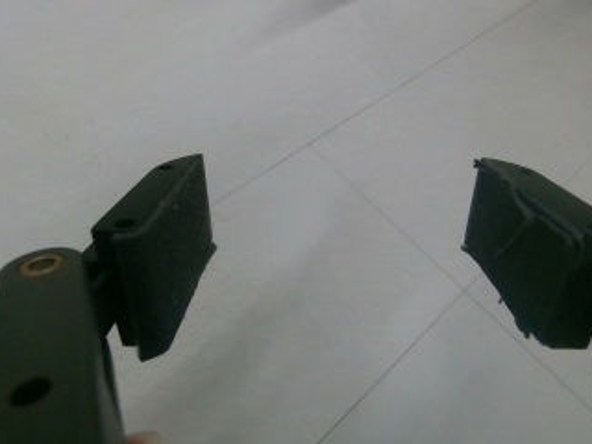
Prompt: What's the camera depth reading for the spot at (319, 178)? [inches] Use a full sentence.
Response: The image puts the spot at (319, 178) at a depth of 6.9 inches.

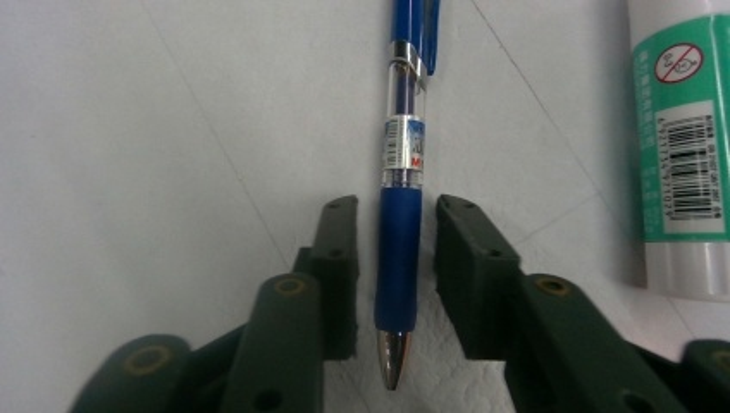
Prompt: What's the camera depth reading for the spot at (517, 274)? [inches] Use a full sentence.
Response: The image puts the spot at (517, 274) at a depth of 2.8 inches.

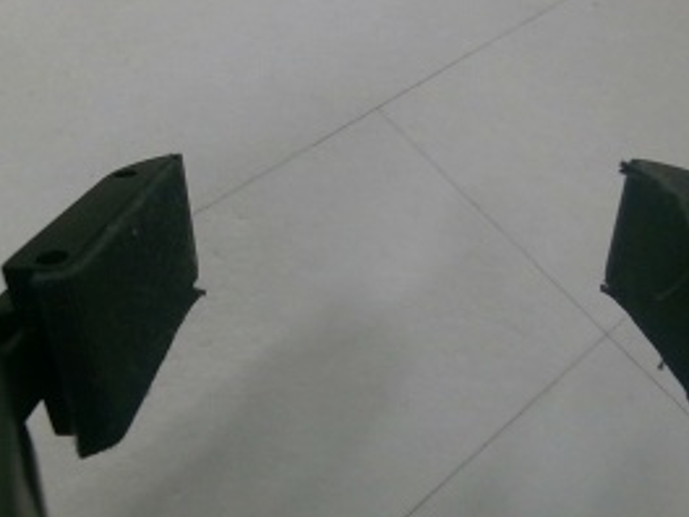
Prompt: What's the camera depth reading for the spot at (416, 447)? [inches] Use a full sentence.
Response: The image puts the spot at (416, 447) at a depth of 5.0 inches.

